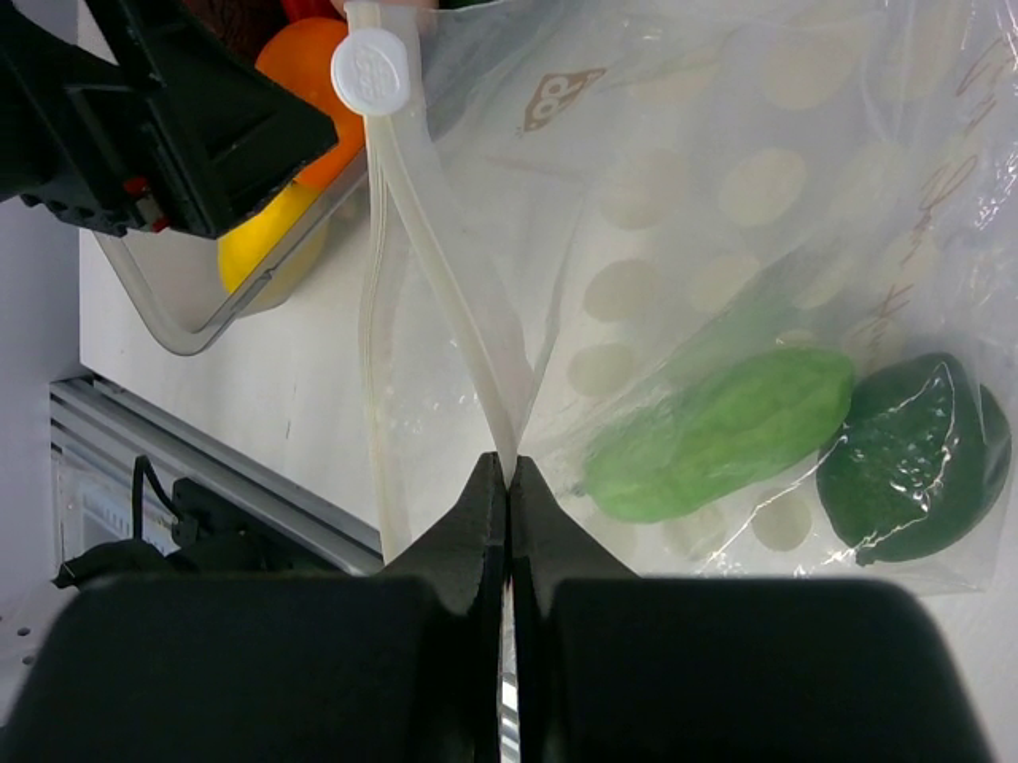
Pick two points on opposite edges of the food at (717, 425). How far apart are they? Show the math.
True size ~ 5.7 cm
Edge pixels: (696, 383), (747, 484)
Size in pixels = sqrt((747 - 696)**2 + (484 - 383)**2) = 113 px
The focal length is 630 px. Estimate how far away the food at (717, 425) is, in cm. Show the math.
Distance from the camera = focal length * true size / size in pixels = 630 * 5.7 / 113 = 31.8 cm
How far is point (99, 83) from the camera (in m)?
0.20
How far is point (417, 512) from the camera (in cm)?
43.7
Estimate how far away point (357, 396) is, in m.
0.45
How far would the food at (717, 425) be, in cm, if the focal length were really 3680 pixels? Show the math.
Distance from the camera = focal length * true size / size in pixels = 3680 * 5.7 / 113 = 185.6 cm
